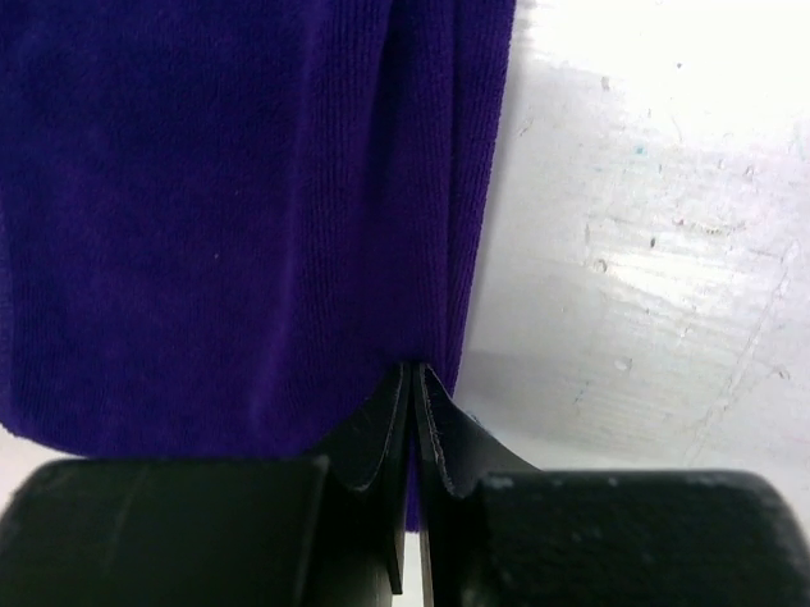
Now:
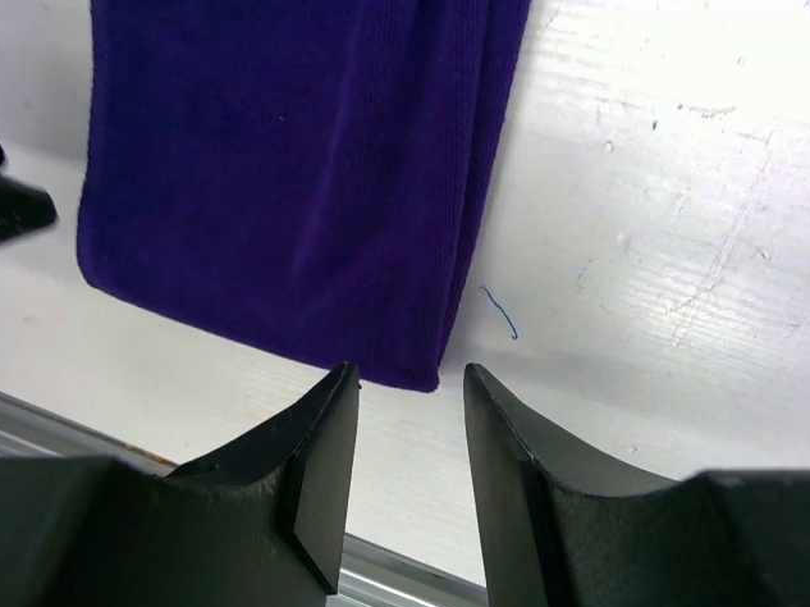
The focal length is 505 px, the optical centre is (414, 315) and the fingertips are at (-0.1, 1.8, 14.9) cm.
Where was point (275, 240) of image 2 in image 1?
[227, 383]
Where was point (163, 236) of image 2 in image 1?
[96, 383]
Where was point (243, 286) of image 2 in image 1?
[197, 431]
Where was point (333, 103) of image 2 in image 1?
[275, 237]
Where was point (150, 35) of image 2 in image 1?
[49, 165]
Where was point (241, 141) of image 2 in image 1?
[173, 280]
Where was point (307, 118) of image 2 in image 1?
[247, 255]
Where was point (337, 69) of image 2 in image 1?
[275, 201]
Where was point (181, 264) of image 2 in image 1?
[121, 411]
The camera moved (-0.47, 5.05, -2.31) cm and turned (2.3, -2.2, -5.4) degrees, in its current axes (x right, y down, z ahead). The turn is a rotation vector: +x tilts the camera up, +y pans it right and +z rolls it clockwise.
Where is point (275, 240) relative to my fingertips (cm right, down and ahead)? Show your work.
Match in image 1: (227, 383)
Lens distortion: small
Corrected for the turn = (227, 383) rotated by (-2.3, 2.2, 5.4) degrees = (241, 386)
Shift in y = 386 - 240 = 146 px
Pixels from centre = 386 - 315 = 71 px
Depth = (focal length · move down - pixels from centre · move ahead) / shift = (505 · 5.05 - 71 · (-2.31)) / 146 = (2550.25 - (-164.01)) / 146 = 2714.26 / 146 = 18.6 cm
Right of the camera = (x - centre x) · depth / focal length = (275 - 414) · 18.6 / 505 = -5.1 cm
Down from the camera = (y - centre y) · depth / focal length = (240 - 315) · 18.6 / 505 = -2.8 cm
Offset = (right, down, depth) - fingertips = (-5.1, -2.8, 18.6) - (-0.1, 1.8, 14.9) = (-5.0, -4.6, 3.7) cm
Would the fingertips close on that exact spot? no
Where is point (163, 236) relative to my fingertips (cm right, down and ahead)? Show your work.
Match in image 1: (96, 383)
Lens distortion: small
Corrected for the turn = (96, 383) rotated by (-2.3, 2.2, 5.4) degrees = (115, 373)
Shift in y = 373 - 236 = 137 px
Pixels from centre = 373 - 315 = 58 px
Depth = (focal length · move down - pixels from centre · move ahead) / shift = (505 · 5.05 - 58 · (-2.31)) / 137 = (2550.25 - (-133.98)) / 137 = 2684.23 / 137 = 19.6 cm
Right of the camera ≈ -9.9 cm
Down from the camera ≈ -3.1 cm
Offset = (right, down, depth) - fingertips = (-9.9, -3.1, 19.6) - (-0.1, 1.8, 14.9) = (-9.8, -4.9, 4.7) cm
Would the fingertips close on that exact spot? no
